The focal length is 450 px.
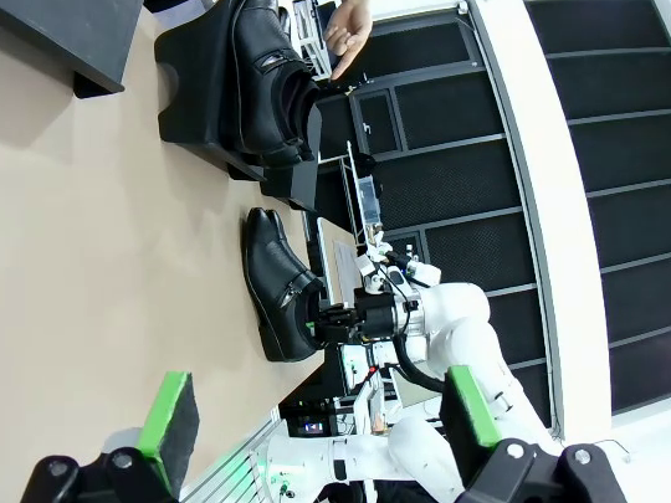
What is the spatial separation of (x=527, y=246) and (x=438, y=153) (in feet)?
4.664

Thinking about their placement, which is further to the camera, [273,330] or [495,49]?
[495,49]

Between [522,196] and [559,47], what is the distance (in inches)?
68.66

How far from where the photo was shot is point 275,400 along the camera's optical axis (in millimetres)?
747

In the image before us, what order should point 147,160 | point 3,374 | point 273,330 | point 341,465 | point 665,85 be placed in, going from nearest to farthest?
1. point 3,374
2. point 147,160
3. point 273,330
4. point 341,465
5. point 665,85

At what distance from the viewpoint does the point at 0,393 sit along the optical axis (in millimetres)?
229

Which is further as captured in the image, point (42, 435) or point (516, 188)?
point (516, 188)

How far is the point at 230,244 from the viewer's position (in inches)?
27.20

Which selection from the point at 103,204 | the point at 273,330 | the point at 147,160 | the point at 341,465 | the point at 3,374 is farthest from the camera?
the point at 341,465

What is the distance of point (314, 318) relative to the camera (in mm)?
786

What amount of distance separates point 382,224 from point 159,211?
180.94 inches

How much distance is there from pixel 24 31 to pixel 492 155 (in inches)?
195.26

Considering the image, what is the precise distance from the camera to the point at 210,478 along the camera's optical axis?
2.391 feet

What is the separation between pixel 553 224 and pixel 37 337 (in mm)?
4538

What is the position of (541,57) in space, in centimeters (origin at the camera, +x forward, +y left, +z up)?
(419.7, -222.1, 207.8)

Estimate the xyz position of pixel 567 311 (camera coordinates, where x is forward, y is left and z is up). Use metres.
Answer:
(4.053, -2.304, -0.587)

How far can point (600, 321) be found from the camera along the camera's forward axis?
156.05 inches

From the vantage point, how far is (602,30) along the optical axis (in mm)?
4056

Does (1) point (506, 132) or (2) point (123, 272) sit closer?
(2) point (123, 272)

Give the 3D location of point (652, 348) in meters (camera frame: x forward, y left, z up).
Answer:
(3.860, -3.362, -1.013)

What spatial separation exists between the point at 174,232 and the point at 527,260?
4.649 m

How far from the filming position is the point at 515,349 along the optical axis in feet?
15.053

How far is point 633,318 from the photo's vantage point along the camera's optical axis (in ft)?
12.889
